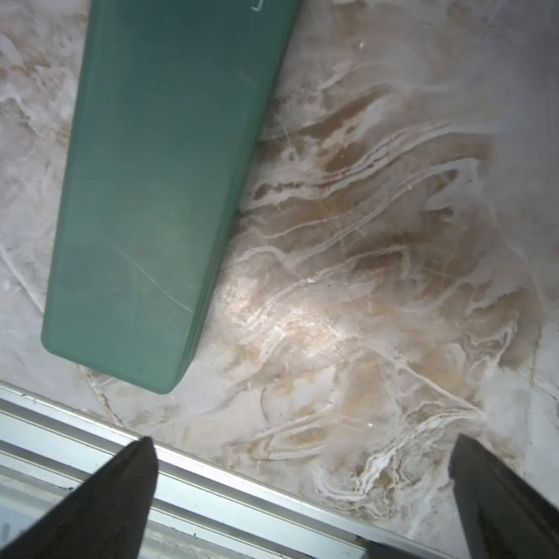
<question>How far off are the gripper fingertips from the aluminium rail seen at (10, 434)? Tell me briefly.</question>
<answer>21.9cm in a straight line.</answer>
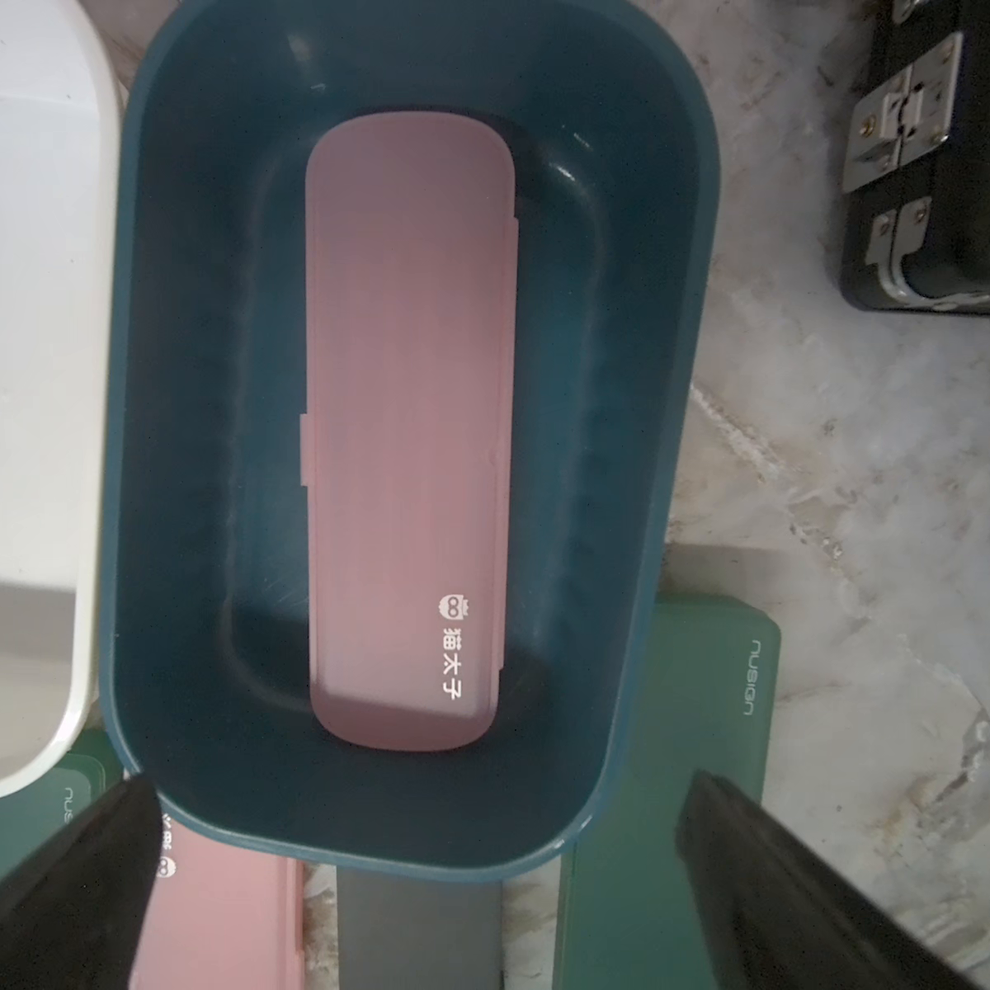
<question>How far off are the gripper fingertips from the blue bin seen at (193, 343)? Tell me briefly.</question>
<answer>16.0cm in a straight line.</answer>
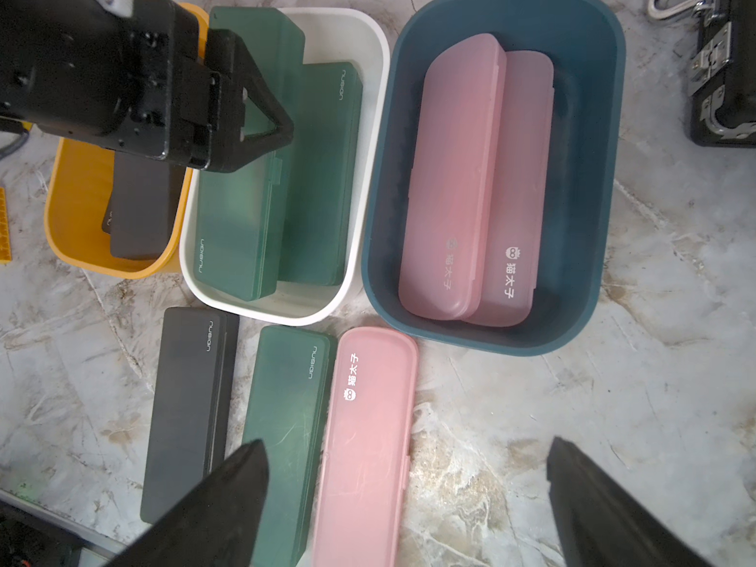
<question>How far off are the gripper fingertips from the blue box seen at (600, 186)? Tell me briefly.</question>
<answer>20.6cm in a straight line.</answer>
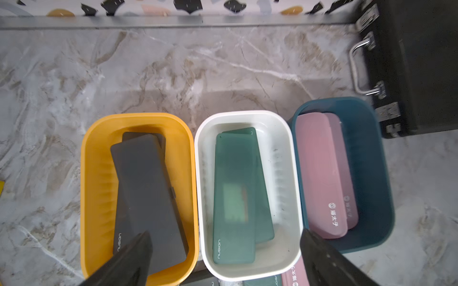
<question>How far off are the gripper fingertips from the blue bin seen at (386, 185)? Tell me briefly.</question>
<answer>31.9cm in a straight line.</answer>
